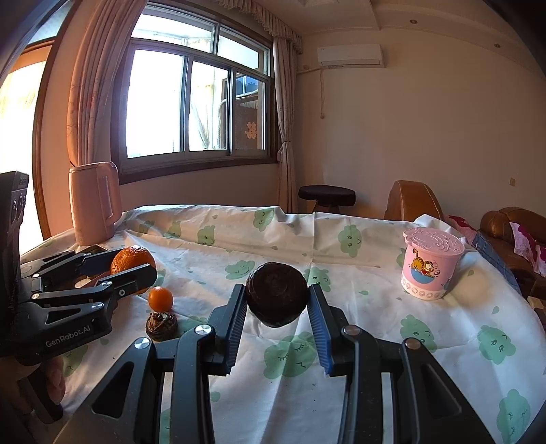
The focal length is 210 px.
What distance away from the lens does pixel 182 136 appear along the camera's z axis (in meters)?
1.370

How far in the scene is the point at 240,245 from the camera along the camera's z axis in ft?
1.325

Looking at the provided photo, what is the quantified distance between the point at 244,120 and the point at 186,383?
7.501 feet

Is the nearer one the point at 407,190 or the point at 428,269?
the point at 428,269

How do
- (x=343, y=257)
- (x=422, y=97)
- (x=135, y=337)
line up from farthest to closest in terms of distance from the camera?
1. (x=422, y=97)
2. (x=343, y=257)
3. (x=135, y=337)

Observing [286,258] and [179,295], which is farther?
[286,258]

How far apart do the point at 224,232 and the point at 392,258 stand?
1.089 ft

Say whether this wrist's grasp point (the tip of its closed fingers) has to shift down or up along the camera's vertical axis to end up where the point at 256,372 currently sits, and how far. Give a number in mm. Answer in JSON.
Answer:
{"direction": "down", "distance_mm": 88}

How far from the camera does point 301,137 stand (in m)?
2.442

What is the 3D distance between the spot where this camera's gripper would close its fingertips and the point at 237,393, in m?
0.104

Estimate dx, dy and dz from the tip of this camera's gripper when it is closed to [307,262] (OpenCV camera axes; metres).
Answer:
(0.055, 0.010, 0.225)

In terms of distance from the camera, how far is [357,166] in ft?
7.261

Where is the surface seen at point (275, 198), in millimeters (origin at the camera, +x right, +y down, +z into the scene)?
(7, -442, 2474)

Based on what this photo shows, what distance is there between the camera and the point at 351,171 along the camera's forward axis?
7.446ft

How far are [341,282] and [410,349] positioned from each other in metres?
0.245

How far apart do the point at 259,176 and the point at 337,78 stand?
1.581 m

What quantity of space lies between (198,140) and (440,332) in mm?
1863

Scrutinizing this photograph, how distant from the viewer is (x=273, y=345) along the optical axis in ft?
0.625

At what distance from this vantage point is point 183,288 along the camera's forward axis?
276 mm

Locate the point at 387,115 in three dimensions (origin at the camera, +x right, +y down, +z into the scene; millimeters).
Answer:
(1252, -1333, 1807)

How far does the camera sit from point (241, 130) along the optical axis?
194.4cm

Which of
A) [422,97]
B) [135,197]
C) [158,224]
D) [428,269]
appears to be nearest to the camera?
[428,269]

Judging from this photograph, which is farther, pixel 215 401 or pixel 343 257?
pixel 343 257

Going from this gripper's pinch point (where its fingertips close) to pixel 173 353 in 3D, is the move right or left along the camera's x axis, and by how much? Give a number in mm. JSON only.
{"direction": "left", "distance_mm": 42}

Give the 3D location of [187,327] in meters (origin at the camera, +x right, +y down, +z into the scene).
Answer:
(-0.101, 0.106, 0.211)

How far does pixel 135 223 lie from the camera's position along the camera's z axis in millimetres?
472

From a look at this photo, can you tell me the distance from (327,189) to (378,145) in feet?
2.667
